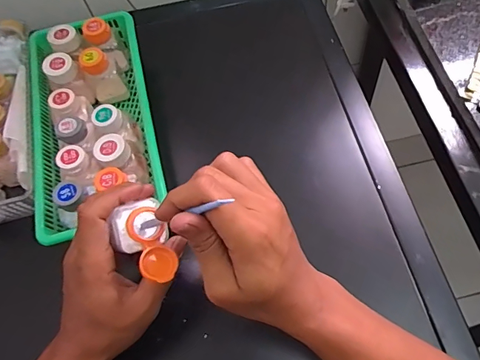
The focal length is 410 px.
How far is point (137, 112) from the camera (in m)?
0.451
